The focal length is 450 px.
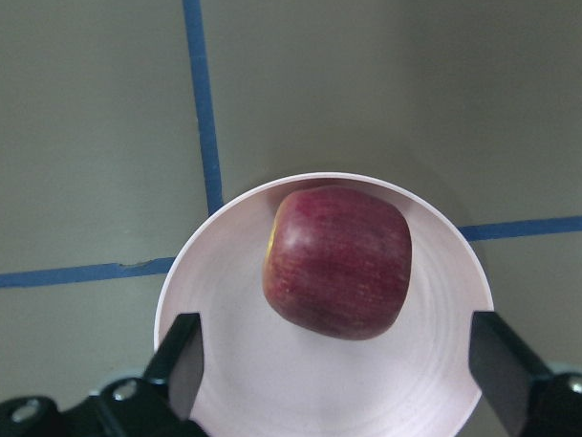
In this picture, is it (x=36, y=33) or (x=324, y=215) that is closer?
(x=324, y=215)

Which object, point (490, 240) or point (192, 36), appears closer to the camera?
point (192, 36)

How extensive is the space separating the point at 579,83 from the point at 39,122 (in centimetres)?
32.3

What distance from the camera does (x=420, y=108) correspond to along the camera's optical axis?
0.871ft

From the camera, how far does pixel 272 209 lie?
0.831 ft

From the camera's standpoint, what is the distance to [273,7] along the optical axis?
10.07 inches

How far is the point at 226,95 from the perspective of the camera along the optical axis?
26.4cm

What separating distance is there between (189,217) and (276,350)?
3.92 inches

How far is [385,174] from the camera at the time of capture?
10.70 inches

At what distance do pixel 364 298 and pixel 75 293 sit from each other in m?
0.19

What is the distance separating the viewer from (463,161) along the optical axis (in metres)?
0.27

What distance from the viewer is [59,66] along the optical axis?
26.0 cm

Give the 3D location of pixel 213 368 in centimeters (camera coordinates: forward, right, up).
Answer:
(28.1, -4.8, -9.4)

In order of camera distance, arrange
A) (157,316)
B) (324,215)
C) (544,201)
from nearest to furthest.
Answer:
(324,215), (157,316), (544,201)

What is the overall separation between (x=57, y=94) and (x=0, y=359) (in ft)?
0.56

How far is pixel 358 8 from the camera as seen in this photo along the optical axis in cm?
25.6

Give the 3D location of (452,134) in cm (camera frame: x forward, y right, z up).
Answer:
(26.8, 9.8, 5.1)

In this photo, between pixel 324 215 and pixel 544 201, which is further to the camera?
pixel 544 201

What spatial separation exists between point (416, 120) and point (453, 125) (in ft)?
0.08

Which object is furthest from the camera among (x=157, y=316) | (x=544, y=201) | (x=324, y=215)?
(x=544, y=201)

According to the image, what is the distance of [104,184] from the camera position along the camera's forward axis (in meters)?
0.27

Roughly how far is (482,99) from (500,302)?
13.0cm

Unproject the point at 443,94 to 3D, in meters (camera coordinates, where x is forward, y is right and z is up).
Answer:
(0.264, 0.091, 0.074)
